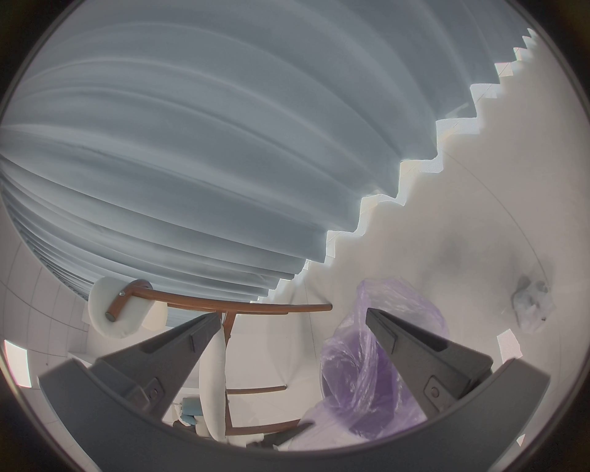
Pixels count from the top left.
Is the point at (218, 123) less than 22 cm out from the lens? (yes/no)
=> No
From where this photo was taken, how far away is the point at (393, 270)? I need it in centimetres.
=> 43.1 cm
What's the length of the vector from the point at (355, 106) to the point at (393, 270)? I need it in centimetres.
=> 45.4 cm
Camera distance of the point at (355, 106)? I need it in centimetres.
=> 28.6 cm
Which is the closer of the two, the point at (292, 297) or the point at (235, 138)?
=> The point at (235, 138)
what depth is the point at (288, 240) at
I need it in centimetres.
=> 57.6 cm
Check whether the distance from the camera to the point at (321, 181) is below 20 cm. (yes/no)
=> No
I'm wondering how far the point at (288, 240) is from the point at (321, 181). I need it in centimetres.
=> 24.1 cm
